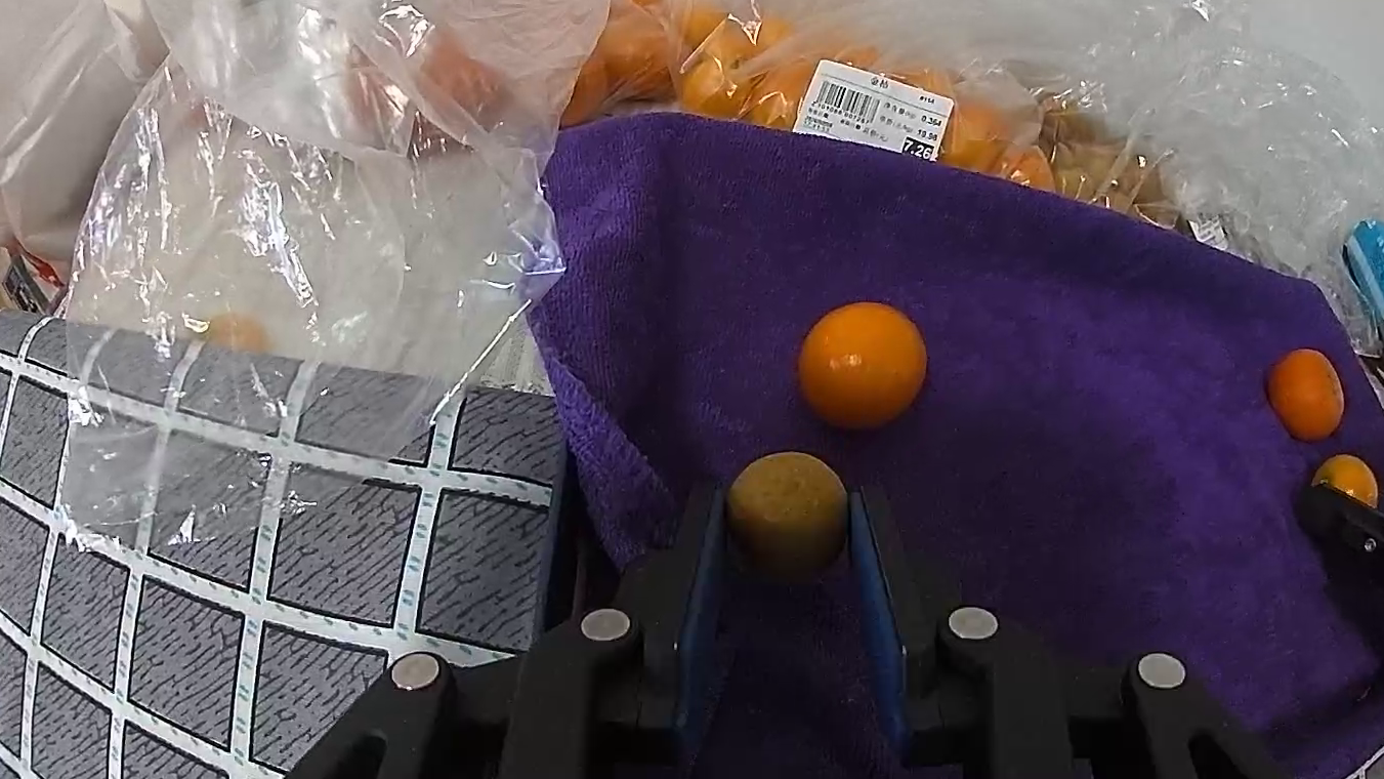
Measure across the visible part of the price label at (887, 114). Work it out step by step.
True size ≈ 5.8 cm
Opposite edges: (805, 94), (948, 130)
Size in pixels = √((948 − 805)² + (130 − 94)²) = 147 px
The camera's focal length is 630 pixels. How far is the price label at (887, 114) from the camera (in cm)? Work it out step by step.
Distance from the camera = focal length × true size / size in pixels = 630 × 5.8 / 147 = 24.9 cm
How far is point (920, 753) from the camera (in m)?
0.064
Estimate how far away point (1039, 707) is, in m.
0.060
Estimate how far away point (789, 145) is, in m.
0.186
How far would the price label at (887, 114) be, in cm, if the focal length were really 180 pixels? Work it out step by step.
Distance from the camera = focal length × true size / size in pixels = 180 × 5.8 / 147 = 7.1 cm
